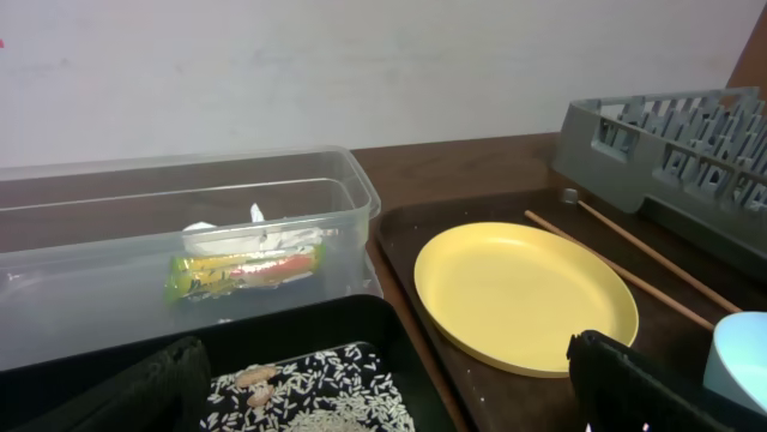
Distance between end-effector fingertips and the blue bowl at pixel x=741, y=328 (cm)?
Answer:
31.5 centimetres
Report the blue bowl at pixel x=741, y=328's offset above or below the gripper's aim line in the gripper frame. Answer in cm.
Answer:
Down 12.0 centimetres
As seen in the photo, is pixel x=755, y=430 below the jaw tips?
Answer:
Yes
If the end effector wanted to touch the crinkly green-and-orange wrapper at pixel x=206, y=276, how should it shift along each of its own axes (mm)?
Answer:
Left 119 millimetres; down 76 millimetres; forward 142 millimetres
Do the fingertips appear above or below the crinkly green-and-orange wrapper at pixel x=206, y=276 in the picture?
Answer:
Below
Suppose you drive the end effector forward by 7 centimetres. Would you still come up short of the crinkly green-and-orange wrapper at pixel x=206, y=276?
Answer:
Yes
